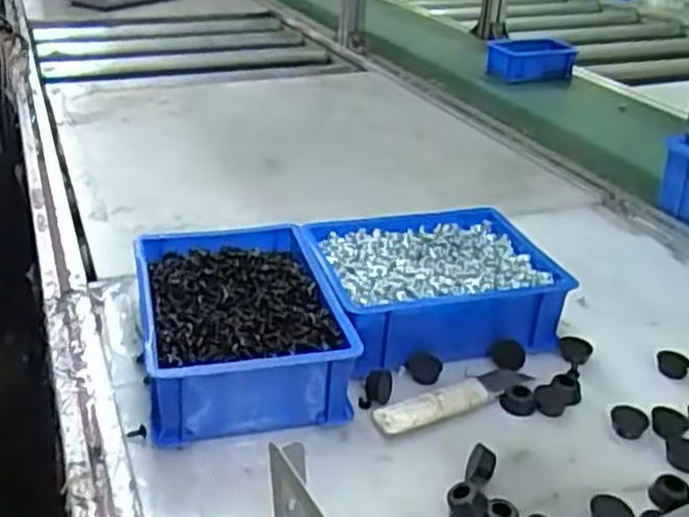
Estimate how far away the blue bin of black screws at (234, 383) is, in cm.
58.8
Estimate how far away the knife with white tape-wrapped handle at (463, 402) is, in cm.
55.4
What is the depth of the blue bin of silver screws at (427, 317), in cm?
64.9
